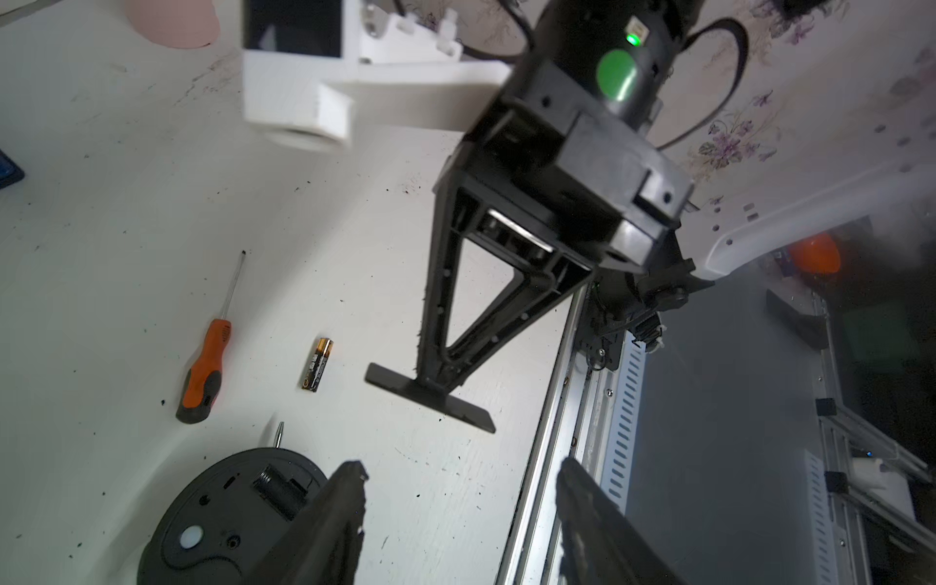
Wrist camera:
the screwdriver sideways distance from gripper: Left by 221 millimetres
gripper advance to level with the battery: 195 millimetres
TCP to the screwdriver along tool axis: 161 millimetres
